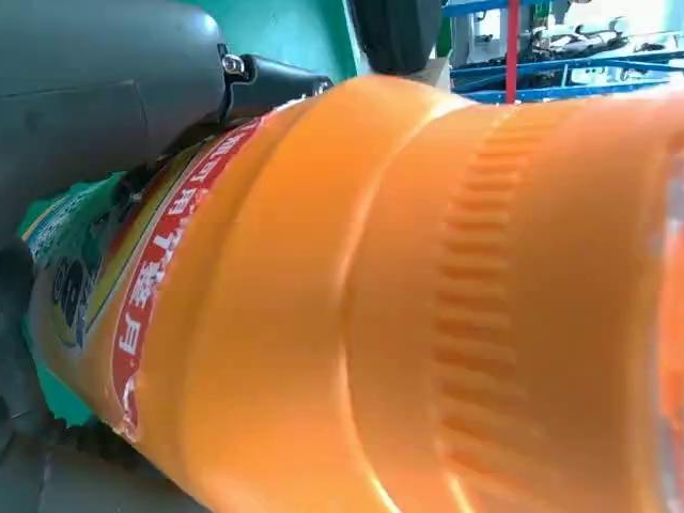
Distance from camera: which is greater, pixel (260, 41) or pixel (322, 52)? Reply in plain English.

In this photo, of pixel (260, 41) and pixel (322, 52), the more distant one is pixel (322, 52).

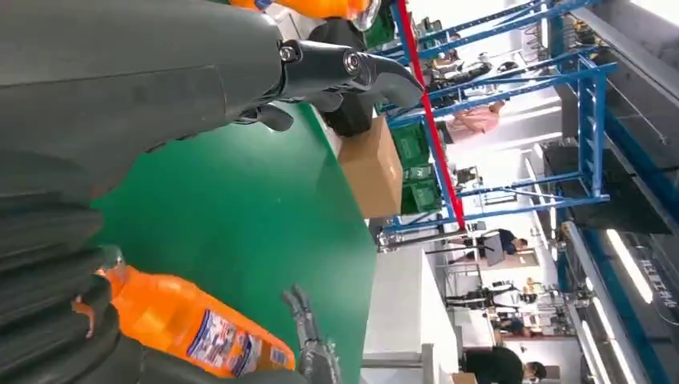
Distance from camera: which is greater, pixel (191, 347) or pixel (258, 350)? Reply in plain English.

In this photo, of pixel (191, 347) and pixel (258, 350), the more distant one is pixel (258, 350).

